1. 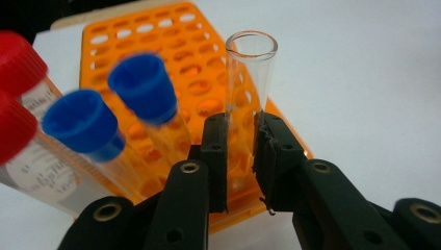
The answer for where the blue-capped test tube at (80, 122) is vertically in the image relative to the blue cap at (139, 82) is down.
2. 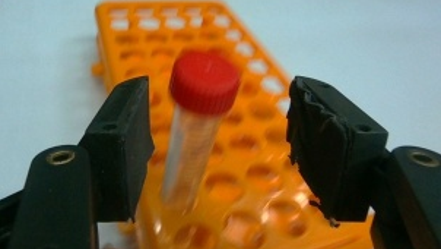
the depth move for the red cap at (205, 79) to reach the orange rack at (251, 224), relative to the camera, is farther
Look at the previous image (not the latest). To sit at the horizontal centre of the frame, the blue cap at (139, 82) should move right.
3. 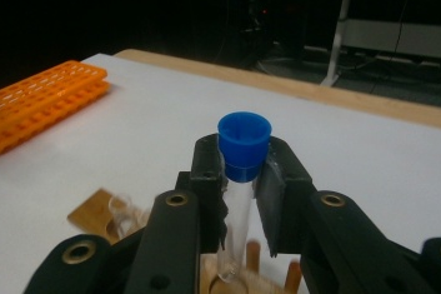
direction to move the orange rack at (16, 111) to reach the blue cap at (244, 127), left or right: right
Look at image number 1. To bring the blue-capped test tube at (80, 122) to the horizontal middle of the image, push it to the right.
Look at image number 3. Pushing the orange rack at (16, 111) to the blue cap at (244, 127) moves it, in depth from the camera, closer
